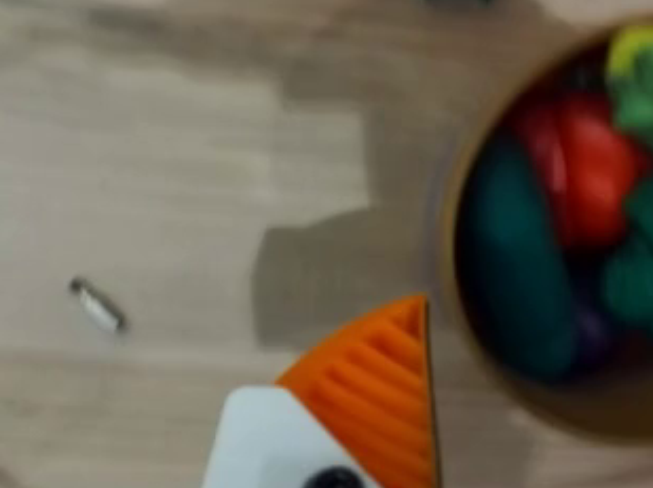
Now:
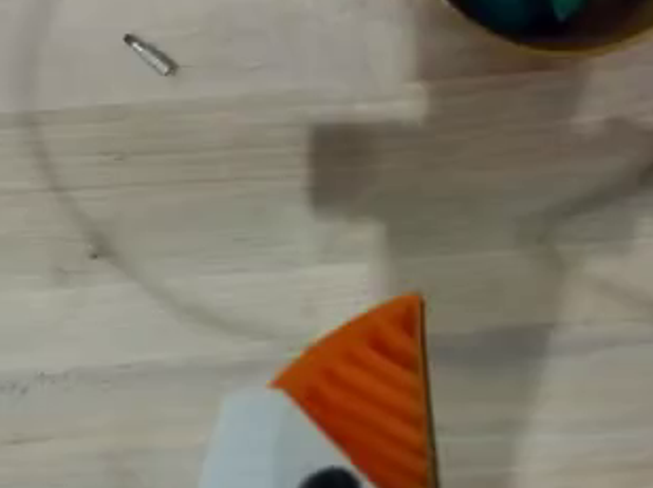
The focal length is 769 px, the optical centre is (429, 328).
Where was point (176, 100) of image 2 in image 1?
[115, 357]
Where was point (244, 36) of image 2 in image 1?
[217, 303]
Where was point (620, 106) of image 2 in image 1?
hidden
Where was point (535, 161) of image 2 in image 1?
out of view
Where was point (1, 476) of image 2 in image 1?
out of view
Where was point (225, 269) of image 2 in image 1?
out of view
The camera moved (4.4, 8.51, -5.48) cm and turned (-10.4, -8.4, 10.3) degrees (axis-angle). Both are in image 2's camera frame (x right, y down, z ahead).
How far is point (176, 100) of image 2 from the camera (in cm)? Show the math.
Same point in image 1: (115, 357)
Lens distortion: small
With the camera's turn undone = (115, 357) rotated by (10.4, 8.4, -10.3) degrees = (236, 263)
Parallax in y = 263 − 100 = 163 px
Pixels from centre = 263 − 328 = -65 px
Depth = (focal length × move down − pixels from centre × move ahead) ÷ parallax = (769 × 8.51 − (-65) × (-5.48)) ÷ 163 = (6544.19 − 356.2) ÷ 163 = 6187.99 ÷ 163 = 38.0 cm
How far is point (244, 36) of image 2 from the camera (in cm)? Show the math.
Same point in image 1: (217, 303)
Lens distortion: small
With the camera's turn undone = (217, 303) rotated by (10.4, 8.4, -10.3) degrees = (318, 193)
Parallax in y = 193 − 36 = 157 px
Pixels from centre = 193 − 328 = -135 px
Depth = (focal length × move down − pixels from centre × move ahead) ÷ parallax = (769 × 8.51 − (-135) × (-5.48)) ÷ 157 = (6544.19 − 739.8) ÷ 157 = 5804.39 ÷ 157 = 37.0 cm
